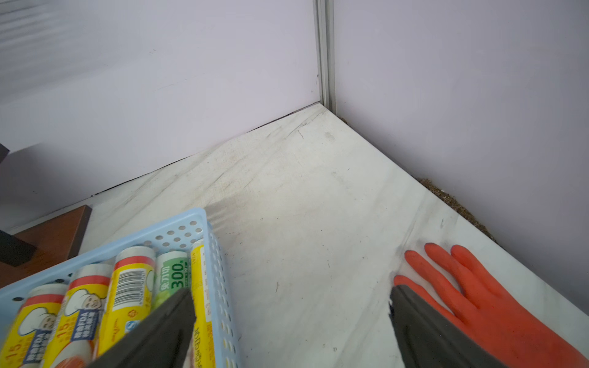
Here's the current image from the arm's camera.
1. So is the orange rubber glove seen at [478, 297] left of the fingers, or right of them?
right
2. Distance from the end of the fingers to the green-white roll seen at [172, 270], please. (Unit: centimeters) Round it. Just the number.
23
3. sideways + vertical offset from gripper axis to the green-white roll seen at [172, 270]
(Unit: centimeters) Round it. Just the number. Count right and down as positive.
(-15, 12)
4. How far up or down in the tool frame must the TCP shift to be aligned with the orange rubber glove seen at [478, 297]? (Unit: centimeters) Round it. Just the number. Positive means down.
11
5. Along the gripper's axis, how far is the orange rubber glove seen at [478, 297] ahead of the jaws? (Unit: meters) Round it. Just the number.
0.08
